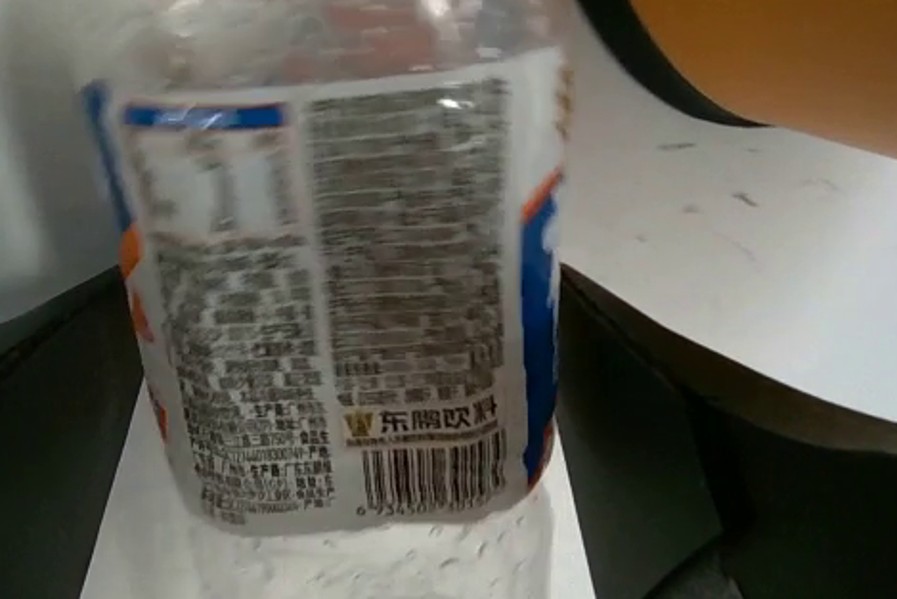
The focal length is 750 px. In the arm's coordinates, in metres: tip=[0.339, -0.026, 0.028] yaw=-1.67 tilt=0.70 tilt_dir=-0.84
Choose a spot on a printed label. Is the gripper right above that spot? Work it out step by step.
Printed label: at (339, 253)
Spot straight below the gripper: (302, 241)
Offset right in the image: about -0.020 m, ignoring height (the point only appears right of the landing spot because of the viewpoint)
Offset up in the image: about 0.027 m
Image right, in the arm's axes = (cos(yaw), sin(yaw)) = (cos(-1.67), sin(-1.67)) = (-0.099, -0.995)
Image up, in the arm's axes = (-sin(yaw), cos(yaw)) = (0.995, -0.099)
Move = offset right * image right + offset up * image up = -0.020 * (-0.099, -0.995) + 0.027 * (0.995, -0.099) = (0.029, 0.017) m
Goal = tip + move = (0.339, -0.026) + (0.029, 0.017) = (0.368, -0.009) m
Length of the move = sqrt(0.029^2 + 0.017^2) = 0.034 m
Lined up (within 0.02 m)? 0.034 >= 0.02, so no
